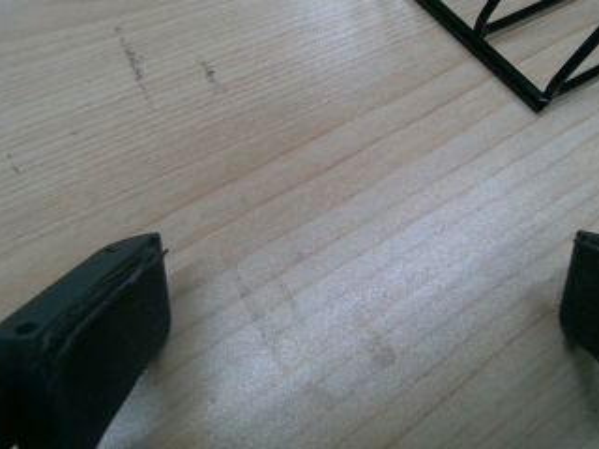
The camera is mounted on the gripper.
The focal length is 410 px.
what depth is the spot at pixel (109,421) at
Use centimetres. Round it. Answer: The camera is 7 centimetres from the spot at pixel (109,421).
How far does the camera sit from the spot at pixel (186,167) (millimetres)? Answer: Maybe 117 millimetres.
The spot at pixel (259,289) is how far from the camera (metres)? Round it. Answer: Depth: 0.10 metres.
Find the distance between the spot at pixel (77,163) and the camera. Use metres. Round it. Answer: The spot at pixel (77,163) sits about 0.12 metres away.
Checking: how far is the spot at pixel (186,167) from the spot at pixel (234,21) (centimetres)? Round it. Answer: 6 centimetres or so.
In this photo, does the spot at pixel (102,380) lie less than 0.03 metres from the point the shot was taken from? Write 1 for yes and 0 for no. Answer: 0
